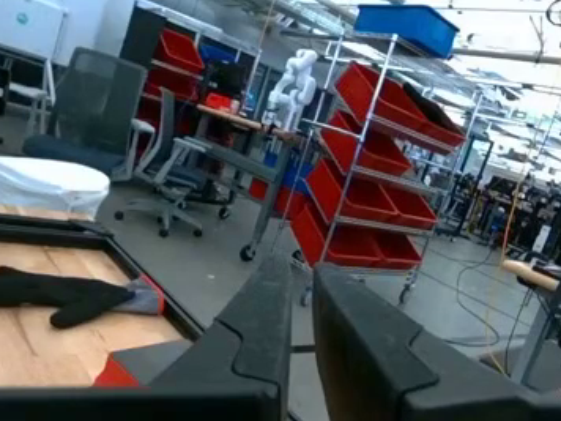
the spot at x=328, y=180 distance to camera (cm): 328.6
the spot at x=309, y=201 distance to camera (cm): 343.1
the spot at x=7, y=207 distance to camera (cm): 83.2
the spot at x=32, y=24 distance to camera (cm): 401.5
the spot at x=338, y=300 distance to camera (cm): 8.6
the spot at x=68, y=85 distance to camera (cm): 307.4
